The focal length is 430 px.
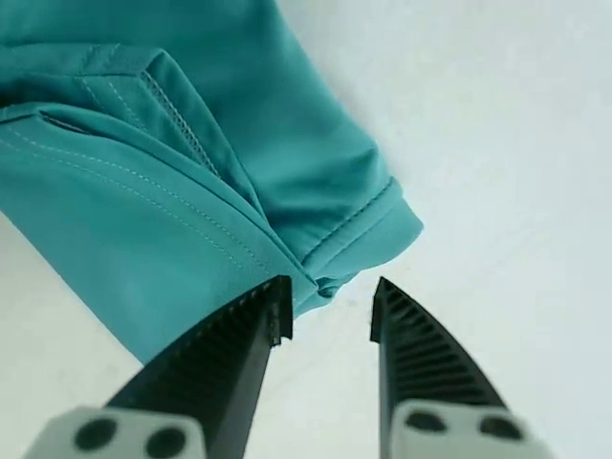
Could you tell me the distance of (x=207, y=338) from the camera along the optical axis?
0.103m

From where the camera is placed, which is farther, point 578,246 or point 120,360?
point 578,246

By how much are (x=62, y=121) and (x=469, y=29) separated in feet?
0.536

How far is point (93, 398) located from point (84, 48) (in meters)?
0.144

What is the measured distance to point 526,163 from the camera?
0.696ft

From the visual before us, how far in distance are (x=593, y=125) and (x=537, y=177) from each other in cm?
3.8

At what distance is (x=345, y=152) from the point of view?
16.2 centimetres

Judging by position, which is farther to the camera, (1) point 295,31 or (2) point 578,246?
(2) point 578,246

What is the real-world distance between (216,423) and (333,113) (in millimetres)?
115

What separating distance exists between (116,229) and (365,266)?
97 mm

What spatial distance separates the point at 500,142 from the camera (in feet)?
0.675

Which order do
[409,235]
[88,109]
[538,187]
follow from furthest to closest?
[538,187] > [409,235] > [88,109]

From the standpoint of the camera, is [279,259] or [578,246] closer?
[279,259]

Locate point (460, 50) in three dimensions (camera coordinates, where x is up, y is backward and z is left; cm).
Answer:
(7.8, -18.9, -6.3)

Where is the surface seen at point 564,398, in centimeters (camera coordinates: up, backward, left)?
(-10.3, -26.3, -15.2)

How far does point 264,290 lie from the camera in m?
0.127

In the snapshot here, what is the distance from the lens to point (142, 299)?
0.564 feet

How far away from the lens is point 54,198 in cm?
15.4

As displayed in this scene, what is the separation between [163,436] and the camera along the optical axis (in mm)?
71

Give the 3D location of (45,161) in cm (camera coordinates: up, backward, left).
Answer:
(2.3, -14.5, 9.1)

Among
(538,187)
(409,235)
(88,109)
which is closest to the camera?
(88,109)

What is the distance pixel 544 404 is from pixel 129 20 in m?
0.291

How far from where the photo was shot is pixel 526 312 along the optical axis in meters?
0.238
